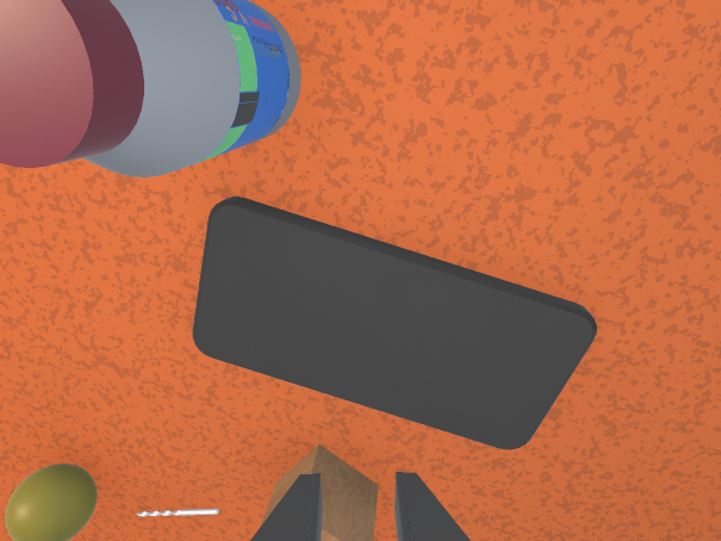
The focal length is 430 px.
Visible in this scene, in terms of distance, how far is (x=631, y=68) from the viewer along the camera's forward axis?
13.6 centimetres

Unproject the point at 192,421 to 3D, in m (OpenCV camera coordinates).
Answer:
(-0.085, 0.077, 0.218)

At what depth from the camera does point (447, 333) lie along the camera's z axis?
171 mm

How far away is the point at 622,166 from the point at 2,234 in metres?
0.248

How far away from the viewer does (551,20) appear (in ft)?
0.438

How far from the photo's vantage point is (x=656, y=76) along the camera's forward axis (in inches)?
5.35

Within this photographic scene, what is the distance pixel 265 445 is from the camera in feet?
0.716

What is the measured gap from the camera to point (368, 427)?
20.6 cm

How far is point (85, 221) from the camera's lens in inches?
7.07

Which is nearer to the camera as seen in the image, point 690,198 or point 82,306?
point 690,198

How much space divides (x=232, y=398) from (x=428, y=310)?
0.108 meters

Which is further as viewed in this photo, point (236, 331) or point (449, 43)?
point (236, 331)

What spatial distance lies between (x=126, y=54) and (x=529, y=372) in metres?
0.166

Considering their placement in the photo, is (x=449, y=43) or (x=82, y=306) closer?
(x=449, y=43)

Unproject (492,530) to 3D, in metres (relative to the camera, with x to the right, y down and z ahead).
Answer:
(0.069, 0.135, 0.223)

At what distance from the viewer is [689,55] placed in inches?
5.23

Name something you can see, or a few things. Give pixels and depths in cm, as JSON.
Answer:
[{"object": "phone", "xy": [384, 324], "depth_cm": 17.3}, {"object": "ball", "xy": [50, 505], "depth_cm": 21.1}, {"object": "cube", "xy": [340, 505], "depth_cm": 19.5}, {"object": "bottle", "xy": [128, 76], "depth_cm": 7.0}]

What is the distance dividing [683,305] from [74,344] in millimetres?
264
